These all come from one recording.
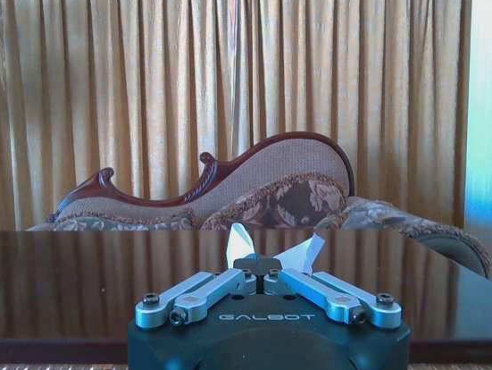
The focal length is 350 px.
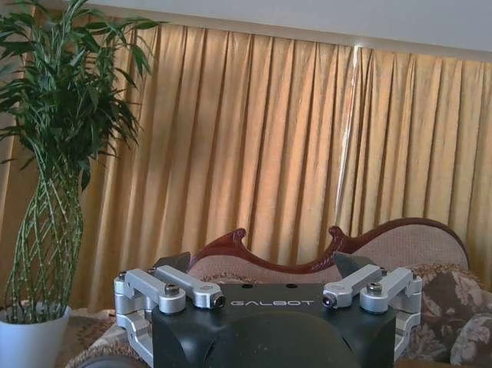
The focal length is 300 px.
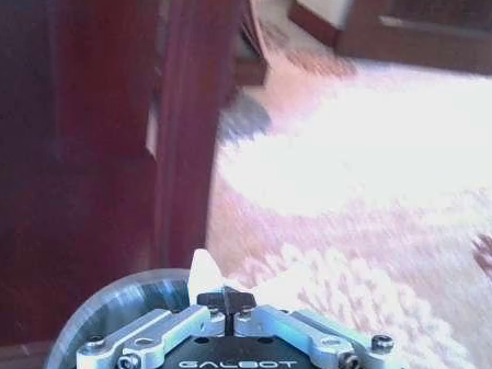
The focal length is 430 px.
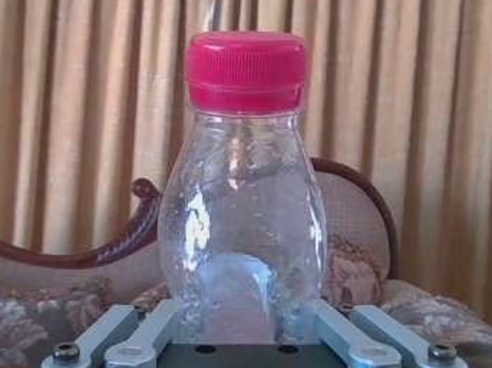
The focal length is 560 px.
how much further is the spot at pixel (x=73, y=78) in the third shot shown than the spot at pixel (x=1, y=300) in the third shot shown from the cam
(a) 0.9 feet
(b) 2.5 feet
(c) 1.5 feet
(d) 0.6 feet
(d) 0.6 feet
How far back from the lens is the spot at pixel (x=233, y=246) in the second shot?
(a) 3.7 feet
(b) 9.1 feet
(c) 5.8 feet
(c) 5.8 feet
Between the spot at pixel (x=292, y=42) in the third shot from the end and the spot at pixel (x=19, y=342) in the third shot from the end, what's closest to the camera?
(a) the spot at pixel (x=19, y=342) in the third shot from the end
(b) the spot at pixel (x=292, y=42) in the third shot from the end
(a) the spot at pixel (x=19, y=342) in the third shot from the end
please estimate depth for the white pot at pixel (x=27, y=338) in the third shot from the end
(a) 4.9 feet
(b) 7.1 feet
(a) 4.9 feet
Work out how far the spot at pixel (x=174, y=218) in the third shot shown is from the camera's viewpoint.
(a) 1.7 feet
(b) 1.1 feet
(a) 1.7 feet
